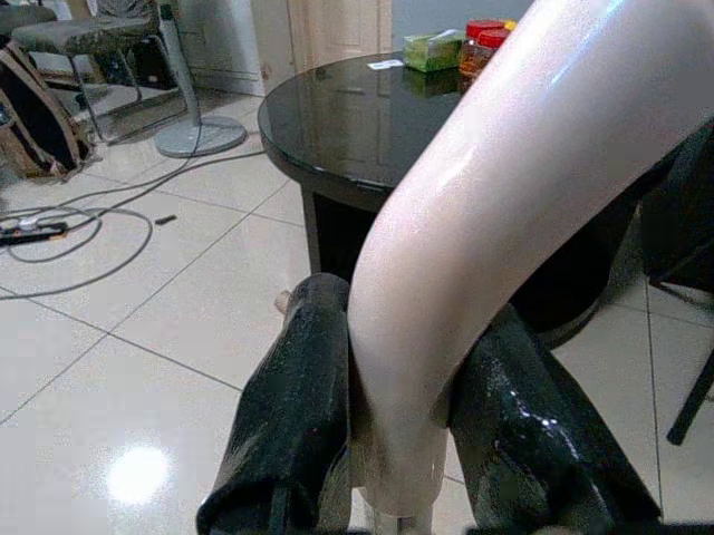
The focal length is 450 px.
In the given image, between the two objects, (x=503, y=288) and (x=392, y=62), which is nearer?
(x=503, y=288)

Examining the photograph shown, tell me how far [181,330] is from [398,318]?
985 mm

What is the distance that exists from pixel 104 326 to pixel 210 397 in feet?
1.098

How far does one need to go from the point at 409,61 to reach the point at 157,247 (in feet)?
2.584

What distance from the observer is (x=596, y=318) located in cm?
91.6

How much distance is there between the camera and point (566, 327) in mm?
837

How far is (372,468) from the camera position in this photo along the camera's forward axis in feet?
0.277

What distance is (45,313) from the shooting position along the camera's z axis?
3.353 feet

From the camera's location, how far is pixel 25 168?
4.934 feet

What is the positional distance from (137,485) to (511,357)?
0.825 meters

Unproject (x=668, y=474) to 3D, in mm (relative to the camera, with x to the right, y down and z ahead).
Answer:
(474, 320, 684)

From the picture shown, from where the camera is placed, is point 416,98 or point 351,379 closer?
point 351,379

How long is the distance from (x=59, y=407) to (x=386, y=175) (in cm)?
73.4

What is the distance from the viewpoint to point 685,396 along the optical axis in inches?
30.79

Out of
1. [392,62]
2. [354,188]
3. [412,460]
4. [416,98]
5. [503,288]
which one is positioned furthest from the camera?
[392,62]

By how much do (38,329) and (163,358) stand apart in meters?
0.316

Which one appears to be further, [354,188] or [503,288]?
[354,188]

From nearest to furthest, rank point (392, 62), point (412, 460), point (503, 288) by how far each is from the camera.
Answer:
point (503, 288) → point (412, 460) → point (392, 62)

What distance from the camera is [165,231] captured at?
1256 mm

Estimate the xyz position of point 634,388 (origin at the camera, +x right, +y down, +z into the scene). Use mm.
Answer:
(492, 222, 795)

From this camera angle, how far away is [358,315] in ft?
0.224

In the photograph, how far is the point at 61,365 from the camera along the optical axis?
908mm

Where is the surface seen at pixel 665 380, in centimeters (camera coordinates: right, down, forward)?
(55.3, 21.0, 80.4)
